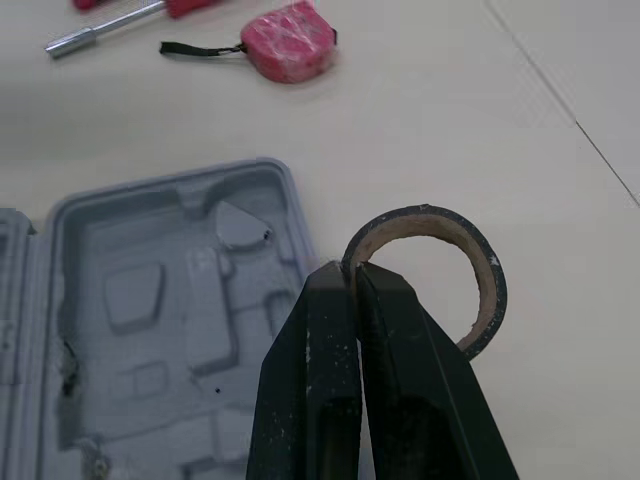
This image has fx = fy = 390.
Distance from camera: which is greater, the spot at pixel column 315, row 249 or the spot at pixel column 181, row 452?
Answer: the spot at pixel column 315, row 249
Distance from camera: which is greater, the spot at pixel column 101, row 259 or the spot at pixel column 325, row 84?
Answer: the spot at pixel column 325, row 84
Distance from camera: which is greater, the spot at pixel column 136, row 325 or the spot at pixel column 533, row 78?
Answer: the spot at pixel column 533, row 78
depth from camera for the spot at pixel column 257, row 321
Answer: 17.2 centimeters
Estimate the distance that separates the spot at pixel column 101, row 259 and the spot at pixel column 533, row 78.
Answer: 29.0 centimeters
